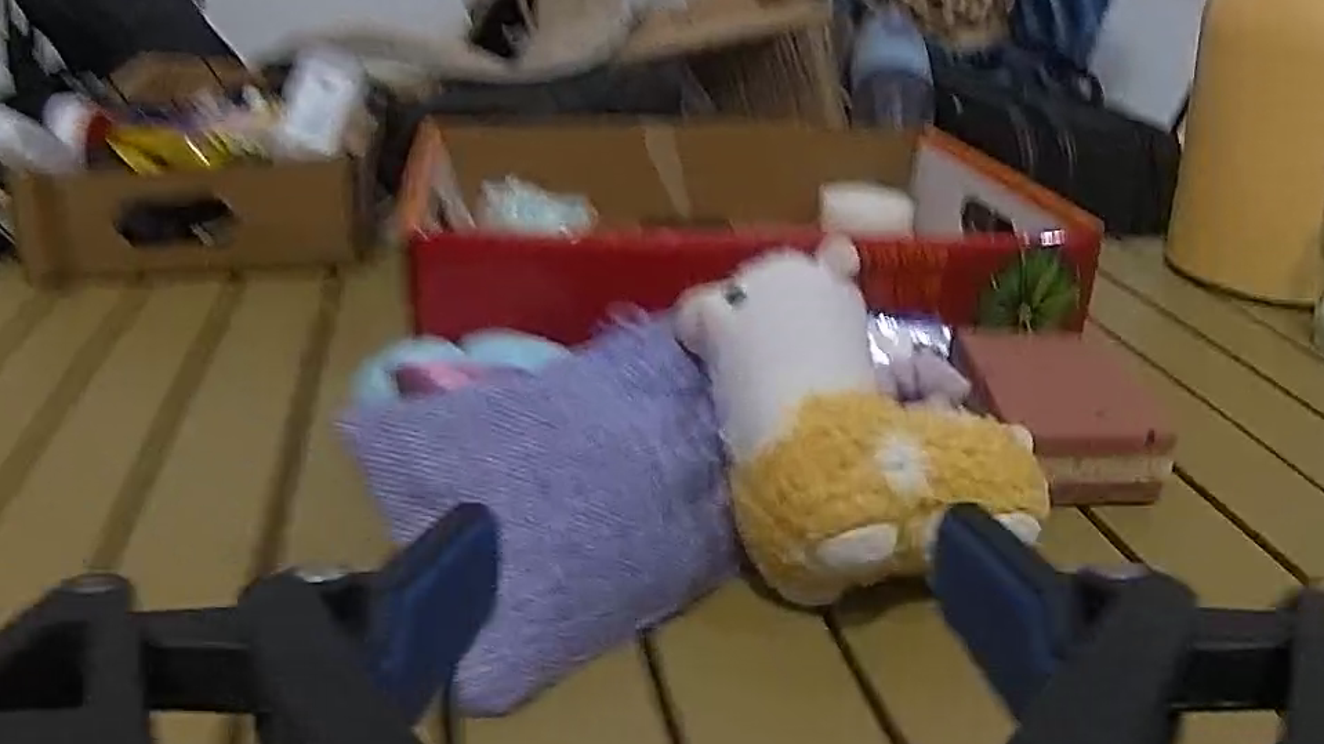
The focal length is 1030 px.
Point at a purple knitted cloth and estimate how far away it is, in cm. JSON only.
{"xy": [597, 460], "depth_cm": 29.6}
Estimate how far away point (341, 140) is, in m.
0.560
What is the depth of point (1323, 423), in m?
0.445
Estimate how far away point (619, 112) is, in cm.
68.3
